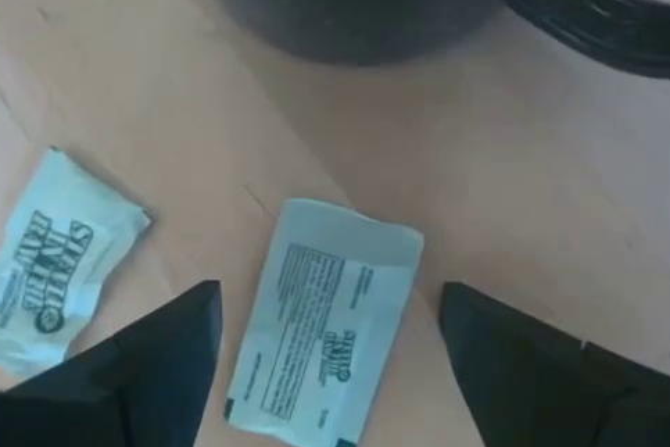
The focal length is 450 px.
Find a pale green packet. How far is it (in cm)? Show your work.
Pixel: (344, 256)
Opposite edges: (287, 442), (357, 212)
Size in pixels = √((357 − 287)² + (442 − 212)²) = 240 px
Real size ≈ 6.1 cm
Depth = focal length × real size ÷ size in pixels = 450 × 6.1 ÷ 240 = 11.4 cm
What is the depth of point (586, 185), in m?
0.100
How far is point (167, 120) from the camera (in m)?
0.117
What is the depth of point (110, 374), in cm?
6.1
